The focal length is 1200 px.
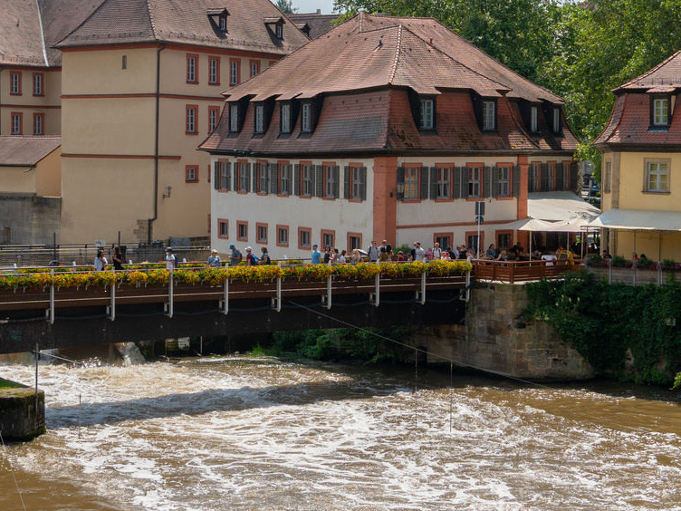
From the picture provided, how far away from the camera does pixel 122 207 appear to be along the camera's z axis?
52.5 m

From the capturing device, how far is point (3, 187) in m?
56.4

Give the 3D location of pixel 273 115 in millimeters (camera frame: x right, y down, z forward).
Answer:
(-2477, -5138, 43744)

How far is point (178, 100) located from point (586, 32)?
17.7 m

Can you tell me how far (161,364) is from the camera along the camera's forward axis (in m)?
37.2

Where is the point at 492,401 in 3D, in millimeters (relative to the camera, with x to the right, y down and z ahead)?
(3882, 3733, 31110)

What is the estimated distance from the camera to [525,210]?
4253 cm

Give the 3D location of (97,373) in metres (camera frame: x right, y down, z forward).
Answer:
(-7.16, 3.47, 35.37)

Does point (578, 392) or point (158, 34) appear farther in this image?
point (158, 34)

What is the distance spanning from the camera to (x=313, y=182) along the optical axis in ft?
133

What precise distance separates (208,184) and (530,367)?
23.9m

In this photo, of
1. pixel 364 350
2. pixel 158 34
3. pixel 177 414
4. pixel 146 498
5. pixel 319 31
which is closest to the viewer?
pixel 146 498

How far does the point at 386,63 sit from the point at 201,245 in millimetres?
15267

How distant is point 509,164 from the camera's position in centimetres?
4181

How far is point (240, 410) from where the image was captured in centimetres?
2986

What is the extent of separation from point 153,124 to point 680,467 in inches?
1288

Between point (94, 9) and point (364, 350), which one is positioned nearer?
point (364, 350)

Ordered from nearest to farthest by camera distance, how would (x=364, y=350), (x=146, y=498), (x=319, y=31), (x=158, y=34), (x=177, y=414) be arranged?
(x=146, y=498) → (x=177, y=414) → (x=364, y=350) → (x=158, y=34) → (x=319, y=31)

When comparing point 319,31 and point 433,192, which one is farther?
point 319,31

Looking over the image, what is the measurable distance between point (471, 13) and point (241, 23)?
1109 centimetres

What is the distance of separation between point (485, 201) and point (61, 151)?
891 inches

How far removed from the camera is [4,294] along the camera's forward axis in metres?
27.3

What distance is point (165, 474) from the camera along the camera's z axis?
77.8 feet
